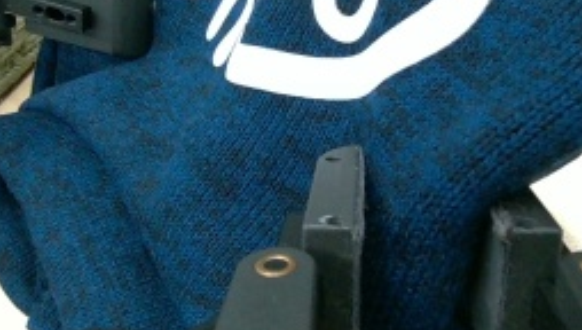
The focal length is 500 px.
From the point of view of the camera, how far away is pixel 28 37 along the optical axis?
1.086 feet

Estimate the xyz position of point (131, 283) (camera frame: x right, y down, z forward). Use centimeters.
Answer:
(-4.3, 3.2, 14.3)

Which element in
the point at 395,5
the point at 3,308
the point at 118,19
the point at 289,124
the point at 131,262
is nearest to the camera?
the point at 395,5

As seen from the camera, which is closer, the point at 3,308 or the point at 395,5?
the point at 395,5

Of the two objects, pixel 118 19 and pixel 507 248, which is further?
pixel 118 19

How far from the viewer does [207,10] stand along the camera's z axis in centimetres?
16.6

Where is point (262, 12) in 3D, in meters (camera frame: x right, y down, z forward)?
(-0.007, -0.040, 0.131)

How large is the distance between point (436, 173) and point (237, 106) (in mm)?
65

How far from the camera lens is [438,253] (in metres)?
0.08

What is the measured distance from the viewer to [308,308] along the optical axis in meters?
0.06

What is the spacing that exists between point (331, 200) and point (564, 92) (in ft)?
0.13

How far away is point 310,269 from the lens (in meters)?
0.07

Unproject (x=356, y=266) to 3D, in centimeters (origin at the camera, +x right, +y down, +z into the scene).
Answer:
(1.0, 1.5, 7.4)

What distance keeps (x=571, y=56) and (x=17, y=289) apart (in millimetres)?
203

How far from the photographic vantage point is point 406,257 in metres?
0.08

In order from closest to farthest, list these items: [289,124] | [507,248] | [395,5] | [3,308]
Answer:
[507,248]
[395,5]
[289,124]
[3,308]

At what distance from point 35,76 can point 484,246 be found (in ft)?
0.65

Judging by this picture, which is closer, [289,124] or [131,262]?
[289,124]

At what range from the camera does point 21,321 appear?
0.768 feet

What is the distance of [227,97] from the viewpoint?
136mm

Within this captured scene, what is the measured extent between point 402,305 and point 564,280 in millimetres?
29

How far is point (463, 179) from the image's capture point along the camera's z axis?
0.260ft
